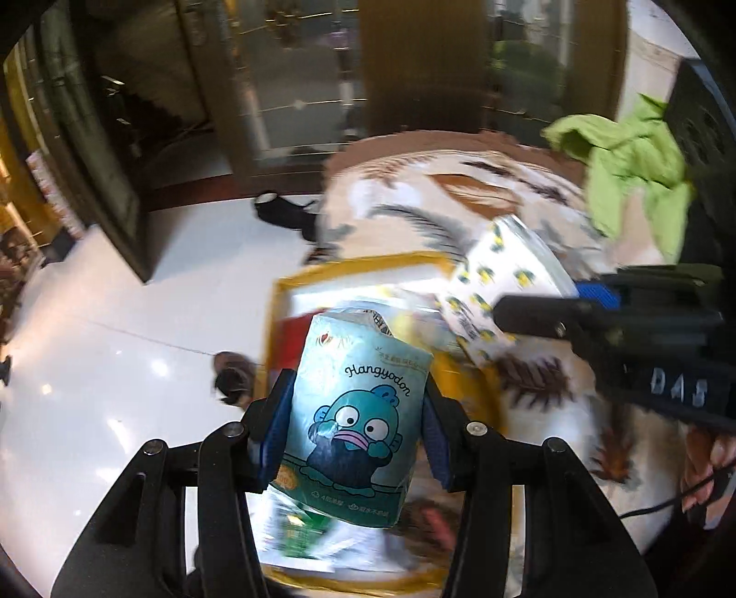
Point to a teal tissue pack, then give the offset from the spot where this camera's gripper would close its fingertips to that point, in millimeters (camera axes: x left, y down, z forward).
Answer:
(364,368), offset (-3, -12, -36)

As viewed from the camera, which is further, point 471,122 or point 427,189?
point 471,122

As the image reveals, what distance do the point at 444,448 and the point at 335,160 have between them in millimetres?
592

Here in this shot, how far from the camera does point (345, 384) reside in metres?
0.093

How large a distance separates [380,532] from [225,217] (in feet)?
4.256

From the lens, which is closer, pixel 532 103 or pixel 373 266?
pixel 373 266

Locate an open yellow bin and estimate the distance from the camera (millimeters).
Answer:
(354, 269), 293 millimeters

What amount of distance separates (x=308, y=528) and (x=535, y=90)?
123.1cm

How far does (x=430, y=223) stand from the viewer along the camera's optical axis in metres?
0.365

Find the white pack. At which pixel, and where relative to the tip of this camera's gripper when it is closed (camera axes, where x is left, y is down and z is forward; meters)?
[502,285], offset (-0.076, -0.043, 0.001)

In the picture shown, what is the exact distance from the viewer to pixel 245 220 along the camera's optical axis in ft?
3.690

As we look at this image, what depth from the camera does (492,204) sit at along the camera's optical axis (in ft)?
1.228

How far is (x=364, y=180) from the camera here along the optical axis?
17.66 inches

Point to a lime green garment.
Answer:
[626, 152]

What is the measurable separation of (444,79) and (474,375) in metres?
0.977

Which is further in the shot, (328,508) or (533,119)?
(533,119)

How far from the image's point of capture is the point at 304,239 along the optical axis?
100.4cm

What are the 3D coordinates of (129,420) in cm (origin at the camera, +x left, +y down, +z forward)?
(72.4, 38.3, 63.3)

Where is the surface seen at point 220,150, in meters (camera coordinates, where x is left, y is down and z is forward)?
(1.015, -1.140, 1.747)

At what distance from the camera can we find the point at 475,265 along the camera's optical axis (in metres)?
0.146

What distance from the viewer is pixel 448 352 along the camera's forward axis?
20.8 cm
